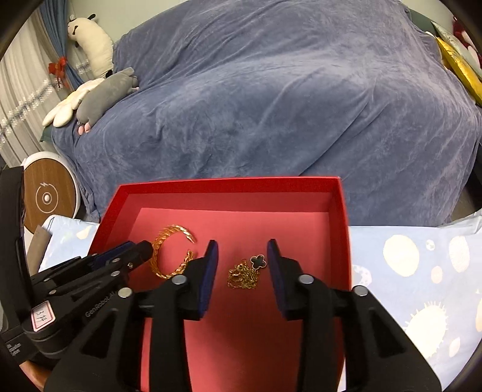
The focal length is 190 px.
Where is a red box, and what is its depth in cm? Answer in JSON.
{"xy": [243, 346], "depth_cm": 11.2}
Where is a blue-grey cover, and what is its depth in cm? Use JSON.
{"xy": [250, 87], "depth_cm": 45.7}
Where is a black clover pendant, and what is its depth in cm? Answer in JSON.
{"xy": [258, 261], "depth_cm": 15.5}
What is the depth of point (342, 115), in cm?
41.8
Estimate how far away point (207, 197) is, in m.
0.19
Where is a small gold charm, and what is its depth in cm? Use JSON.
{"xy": [245, 275], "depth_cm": 15.1}
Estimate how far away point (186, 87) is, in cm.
56.5
